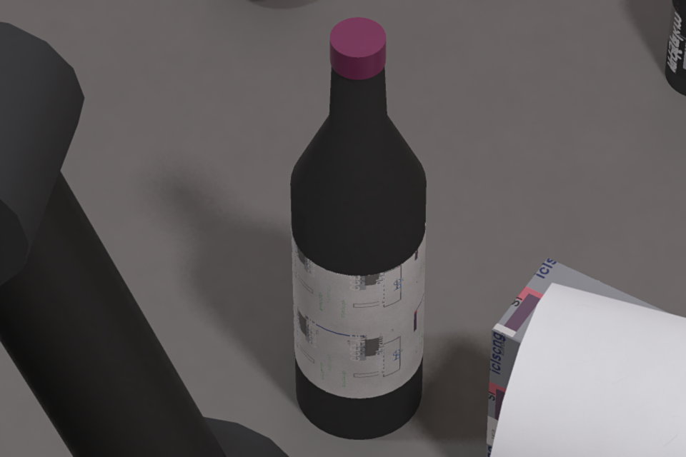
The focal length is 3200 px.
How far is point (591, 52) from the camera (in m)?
2.111
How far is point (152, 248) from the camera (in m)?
2.000
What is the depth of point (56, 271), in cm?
147.2
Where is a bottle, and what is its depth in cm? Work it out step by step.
Position in the image: (358, 253)
Edges: (291, 228), (425, 228)
Size in pixels = 425 − 291 = 134 px
Real size ≈ 7.5 cm
Depth = focal length × real size / size in pixels = 3200 × 7.5 / 134 = 179.1 cm
